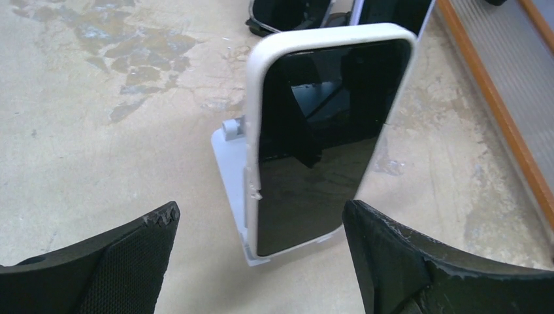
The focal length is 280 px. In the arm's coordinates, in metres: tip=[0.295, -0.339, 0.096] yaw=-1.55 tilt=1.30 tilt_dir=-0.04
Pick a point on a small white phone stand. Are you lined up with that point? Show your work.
Small white phone stand: pixel (235, 140)
Going straight down, the gripper lands at: (266, 207)
Error right in the image ≈ -0.015 m
Error up in the image ≈ 0.082 m
Image right, in the arm's axes = (cos(yaw), sin(yaw)) = (cos(-1.55), sin(-1.55)) = (0.021, -1.000)
Image up, in the arm's axes = (-sin(yaw), cos(yaw)) = (1.000, 0.021)
Move = error right × image right + error up × image up = -0.015 × (0.021, -1.000) + 0.082 × (1.000, 0.021) = (0.082, 0.017) m
Goal = tip + move = (0.295, -0.339) + (0.082, 0.017) = (0.377, -0.322) m
Distance to move = √(0.082² + 0.017²) = 0.084 m
Lined up (within 0.02 m)? 0.084 ≥ 0.02, so no
